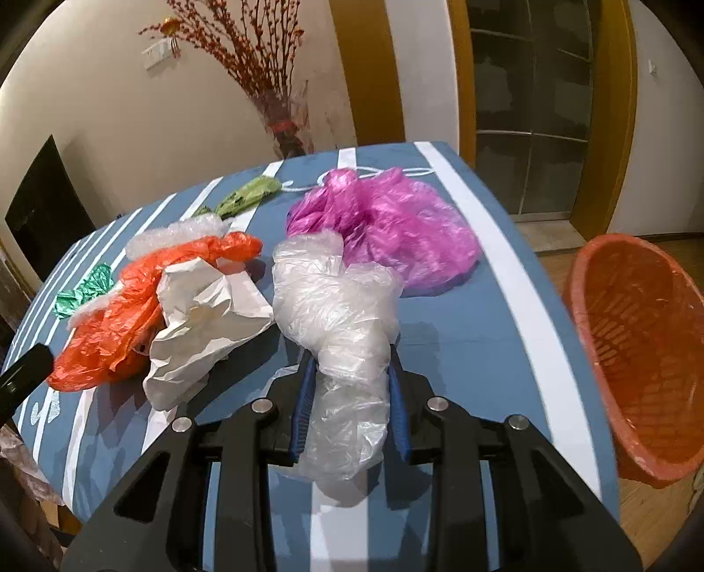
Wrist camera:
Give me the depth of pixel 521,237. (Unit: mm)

211

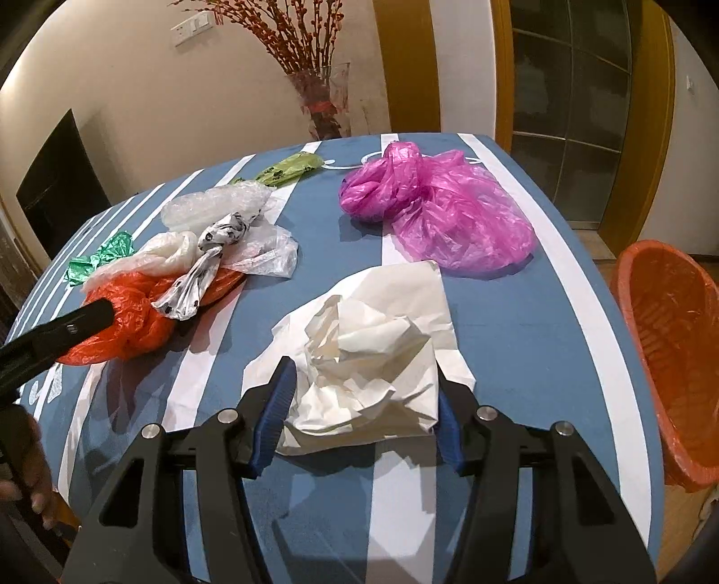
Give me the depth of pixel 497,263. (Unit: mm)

166

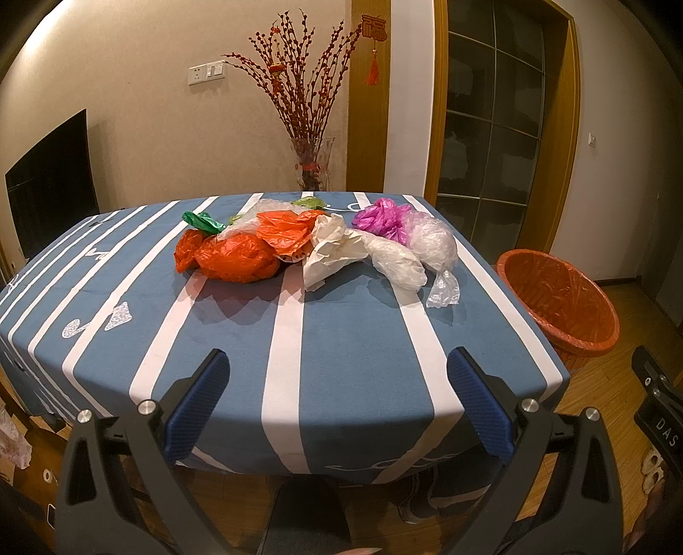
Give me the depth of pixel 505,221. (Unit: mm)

1530

